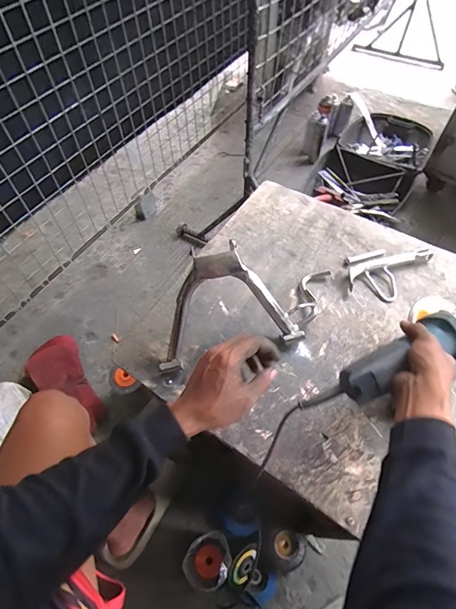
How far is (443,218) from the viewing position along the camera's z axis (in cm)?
160.7

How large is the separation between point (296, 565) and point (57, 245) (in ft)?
3.951

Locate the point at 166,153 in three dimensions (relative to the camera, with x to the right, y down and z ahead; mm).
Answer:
(-263, -645, 1530)

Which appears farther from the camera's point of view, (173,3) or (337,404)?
(173,3)

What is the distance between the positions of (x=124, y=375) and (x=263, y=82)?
83.1 cm

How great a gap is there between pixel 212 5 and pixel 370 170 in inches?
34.01

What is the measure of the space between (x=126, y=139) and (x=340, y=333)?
0.993m

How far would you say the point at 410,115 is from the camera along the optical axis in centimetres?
202.8

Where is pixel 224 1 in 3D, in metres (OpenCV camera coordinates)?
(-0.015, -1.170, 1.387)

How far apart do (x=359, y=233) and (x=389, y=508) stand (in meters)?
0.624

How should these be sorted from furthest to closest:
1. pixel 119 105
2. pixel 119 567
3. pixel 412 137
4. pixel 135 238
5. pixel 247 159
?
1. pixel 412 137
2. pixel 135 238
3. pixel 119 105
4. pixel 247 159
5. pixel 119 567

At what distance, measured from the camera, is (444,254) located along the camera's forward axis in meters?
0.789

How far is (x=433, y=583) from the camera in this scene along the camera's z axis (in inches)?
10.55

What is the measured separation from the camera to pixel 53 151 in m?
0.997

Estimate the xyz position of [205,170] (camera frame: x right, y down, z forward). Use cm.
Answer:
(-10.7, -63.0, 168.4)

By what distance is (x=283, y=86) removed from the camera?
102.0cm

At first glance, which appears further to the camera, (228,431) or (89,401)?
(89,401)

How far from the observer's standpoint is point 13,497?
357mm

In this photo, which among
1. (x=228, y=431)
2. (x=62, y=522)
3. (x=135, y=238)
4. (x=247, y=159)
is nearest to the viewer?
(x=62, y=522)

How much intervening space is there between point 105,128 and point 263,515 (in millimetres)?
1178

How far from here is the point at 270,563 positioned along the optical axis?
817 mm

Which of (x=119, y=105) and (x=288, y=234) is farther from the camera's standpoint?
(x=119, y=105)

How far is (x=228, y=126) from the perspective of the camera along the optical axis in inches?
70.72
